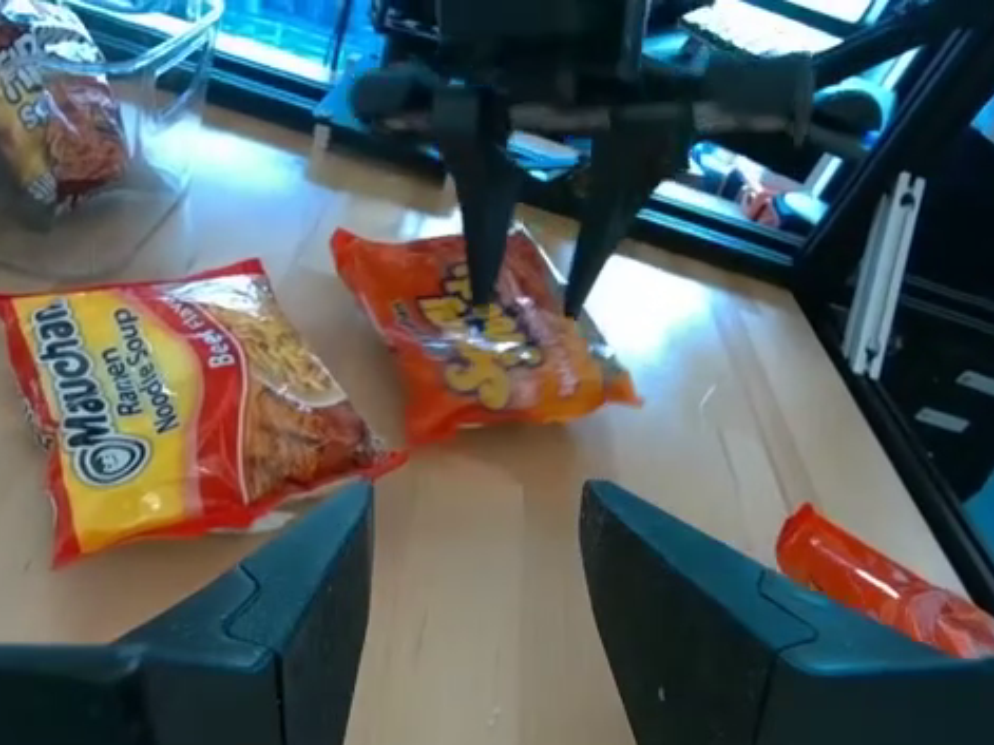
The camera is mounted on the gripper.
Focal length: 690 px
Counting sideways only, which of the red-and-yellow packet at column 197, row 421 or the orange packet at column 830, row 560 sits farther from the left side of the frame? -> the orange packet
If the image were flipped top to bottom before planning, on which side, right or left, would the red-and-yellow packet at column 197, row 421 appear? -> left
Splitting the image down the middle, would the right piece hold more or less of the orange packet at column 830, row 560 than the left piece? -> more
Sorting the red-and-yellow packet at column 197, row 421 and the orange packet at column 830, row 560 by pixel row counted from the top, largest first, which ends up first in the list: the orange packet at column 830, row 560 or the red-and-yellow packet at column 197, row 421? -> the orange packet
